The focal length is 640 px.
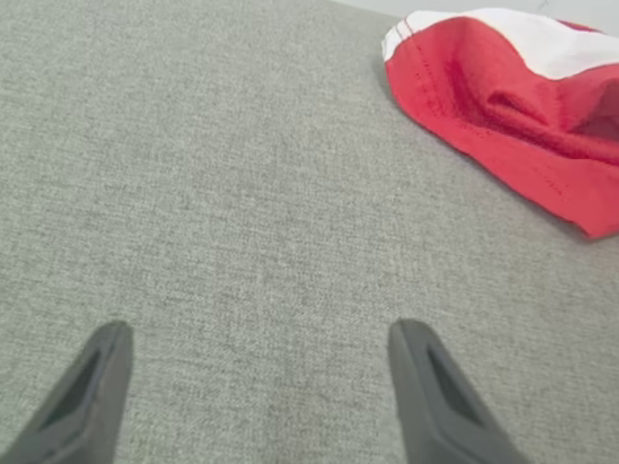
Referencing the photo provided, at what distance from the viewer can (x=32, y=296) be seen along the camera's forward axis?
0.17 m

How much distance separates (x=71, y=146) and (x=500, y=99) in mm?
170

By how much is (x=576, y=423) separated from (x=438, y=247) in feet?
0.23

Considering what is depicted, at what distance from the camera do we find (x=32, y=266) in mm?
175

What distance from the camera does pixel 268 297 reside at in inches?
7.38

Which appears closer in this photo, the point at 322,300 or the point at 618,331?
the point at 322,300

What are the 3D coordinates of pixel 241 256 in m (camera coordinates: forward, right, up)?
(0.196, -0.021, -0.008)

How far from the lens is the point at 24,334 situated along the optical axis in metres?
0.16

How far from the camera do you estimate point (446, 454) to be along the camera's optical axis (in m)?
0.08

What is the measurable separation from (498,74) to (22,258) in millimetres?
197

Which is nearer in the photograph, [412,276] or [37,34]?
[412,276]

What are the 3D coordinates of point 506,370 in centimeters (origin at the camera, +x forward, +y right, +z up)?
(19.1, 5.8, -4.1)

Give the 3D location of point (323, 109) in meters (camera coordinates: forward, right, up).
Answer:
(0.276, 0.005, 0.050)

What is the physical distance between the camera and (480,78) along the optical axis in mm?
276

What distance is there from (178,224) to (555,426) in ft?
0.42

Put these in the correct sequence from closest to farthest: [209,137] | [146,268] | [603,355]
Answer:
[146,268] < [603,355] < [209,137]

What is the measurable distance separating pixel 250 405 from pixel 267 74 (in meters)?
0.17

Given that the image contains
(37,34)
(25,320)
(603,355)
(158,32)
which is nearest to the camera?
(25,320)

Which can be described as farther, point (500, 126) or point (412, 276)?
point (500, 126)

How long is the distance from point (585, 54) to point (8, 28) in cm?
23.9

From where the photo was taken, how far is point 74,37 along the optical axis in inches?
10.88

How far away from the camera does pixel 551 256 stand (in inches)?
9.28

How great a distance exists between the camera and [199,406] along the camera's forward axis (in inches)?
6.17
